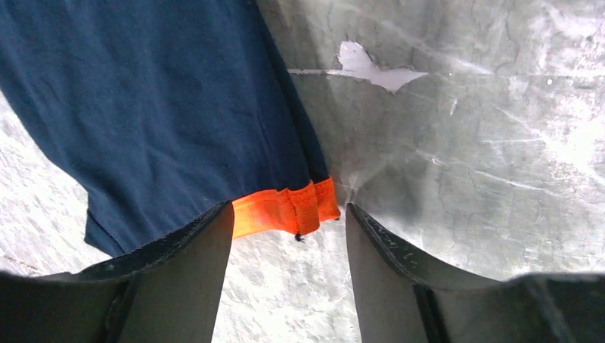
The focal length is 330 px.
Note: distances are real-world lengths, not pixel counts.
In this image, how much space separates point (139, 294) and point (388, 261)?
56 millimetres

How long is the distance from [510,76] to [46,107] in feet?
0.742

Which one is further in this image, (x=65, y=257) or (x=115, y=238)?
(x=65, y=257)

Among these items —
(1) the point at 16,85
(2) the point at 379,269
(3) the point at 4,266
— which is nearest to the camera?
(2) the point at 379,269

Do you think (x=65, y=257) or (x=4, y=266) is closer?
(x=65, y=257)

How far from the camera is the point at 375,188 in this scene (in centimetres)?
14.6

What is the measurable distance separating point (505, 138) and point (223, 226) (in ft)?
0.359

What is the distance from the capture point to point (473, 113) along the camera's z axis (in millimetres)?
116

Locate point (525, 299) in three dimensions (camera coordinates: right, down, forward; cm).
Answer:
(2.4, 1.4, 3.5)

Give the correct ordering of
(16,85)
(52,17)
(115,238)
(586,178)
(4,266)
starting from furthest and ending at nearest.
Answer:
(4,266) > (115,238) > (16,85) > (52,17) > (586,178)

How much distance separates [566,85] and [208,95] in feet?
0.449

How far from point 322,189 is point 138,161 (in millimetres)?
111

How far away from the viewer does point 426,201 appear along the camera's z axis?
0.456ft

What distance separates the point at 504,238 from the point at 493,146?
0.041 m

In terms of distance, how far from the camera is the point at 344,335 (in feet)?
0.663

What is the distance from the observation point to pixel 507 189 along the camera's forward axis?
0.124 m

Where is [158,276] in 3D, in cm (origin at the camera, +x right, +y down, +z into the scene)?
(-3.2, 2.3, 7.2)

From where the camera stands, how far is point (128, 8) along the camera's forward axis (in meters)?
0.143

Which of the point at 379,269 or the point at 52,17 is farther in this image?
the point at 52,17

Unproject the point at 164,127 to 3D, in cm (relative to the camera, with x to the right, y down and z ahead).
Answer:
(-7.1, -2.2, 16.6)

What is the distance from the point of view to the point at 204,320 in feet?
0.350

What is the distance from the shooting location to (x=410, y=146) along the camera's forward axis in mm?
131

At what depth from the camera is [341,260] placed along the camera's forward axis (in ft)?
0.571
